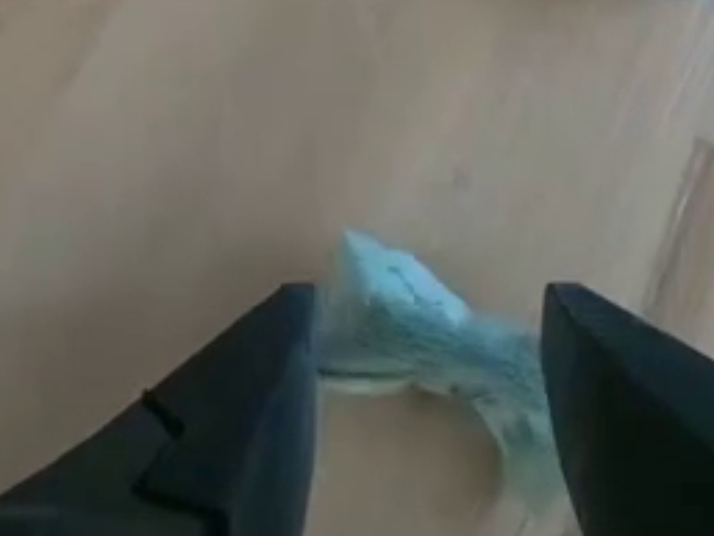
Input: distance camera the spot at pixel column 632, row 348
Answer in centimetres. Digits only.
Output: 8.7
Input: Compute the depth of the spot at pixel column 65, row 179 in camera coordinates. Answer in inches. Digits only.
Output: 4.5
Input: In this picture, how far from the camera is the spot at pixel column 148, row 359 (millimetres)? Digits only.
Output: 114
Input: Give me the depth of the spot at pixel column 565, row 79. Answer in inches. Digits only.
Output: 5.4
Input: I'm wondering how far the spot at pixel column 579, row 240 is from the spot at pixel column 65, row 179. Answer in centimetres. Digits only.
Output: 7.3
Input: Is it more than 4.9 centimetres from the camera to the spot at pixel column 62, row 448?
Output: yes
